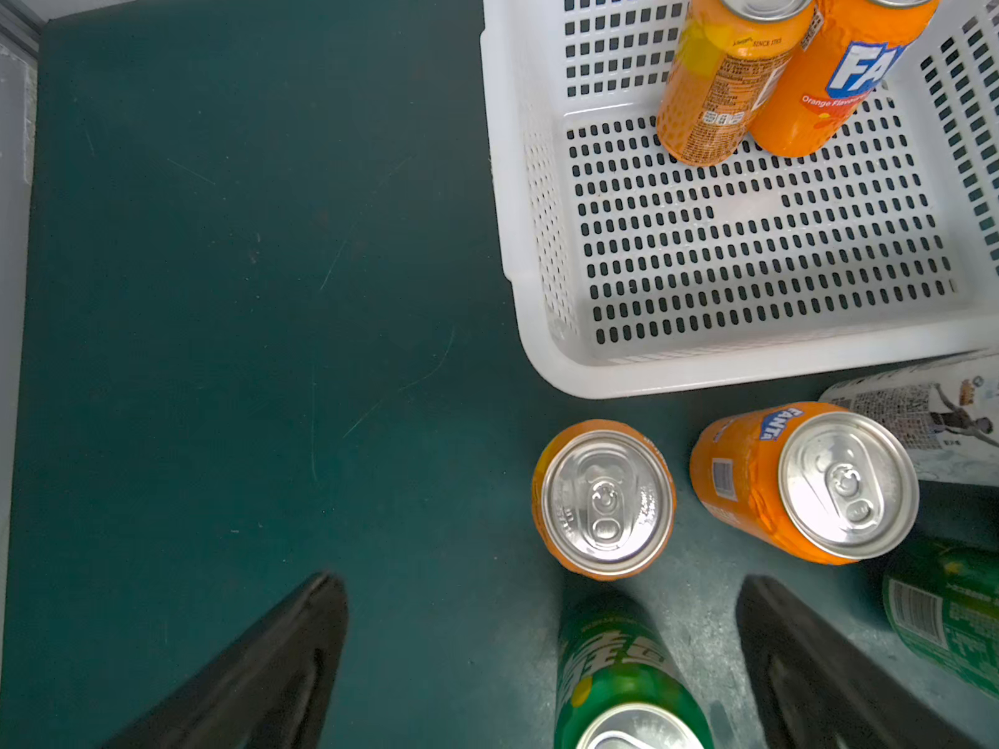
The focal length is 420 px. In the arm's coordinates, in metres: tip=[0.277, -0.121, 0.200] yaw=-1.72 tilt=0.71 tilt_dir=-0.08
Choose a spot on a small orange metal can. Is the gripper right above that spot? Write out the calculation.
Small orange metal can: at (604, 497)
Going straight down, the gripper lands at: (553, 543)
Error right in the picture ~ 0.021 m
Error up in the picture ~ 0.016 m
Picture right, in the arm's axes = (cos(yaw), sin(yaw)) = (cos(-1.72), sin(-1.72)) = (-0.149, -0.989)
Picture up, in the arm's axes = (-sin(yaw), cos(yaw)) = (0.989, -0.149)
Move = error right * picture right + error up * picture up = 0.021 * (-0.149, -0.989) + 0.016 * (0.989, -0.149) = (0.013, -0.023) m
Target = tip + move = (0.277, -0.121) + (0.013, -0.023) = (0.290, -0.144) m
Distance to move = sqrt(0.013**2 + (-0.023)**2) = 0.026 m
Lined up (within 0.02 m)? 0.026 >= 0.02, so no
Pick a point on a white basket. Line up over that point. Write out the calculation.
White basket: at (954, 232)
Going straight down, the gripper lands at: (553, 543)
Error right in the picture ~ 0.276 m
Error up in the picture ~ 0.176 m
Picture right, in the arm's axes = (cos(yaw), sin(yaw)) = (cos(-1.72), sin(-1.72)) = (-0.149, -0.989)
Picture up, in the arm's axes = (-sin(yaw), cos(yaw)) = (0.989, -0.149)
Move = error right * picture right + error up * picture up = 0.276 * (-0.149, -0.989) + 0.176 * (0.989, -0.149) = (0.133, -0.299) m
Target = tip + move = (0.277, -0.121) + (0.133, -0.299) = (0.410, -0.420) m
Distance to move = sqrt(0.133**2 + (-0.299)**2) = 0.327 m
Already lined up (within 0.02 m)? 0.327 >= 0.02, so no
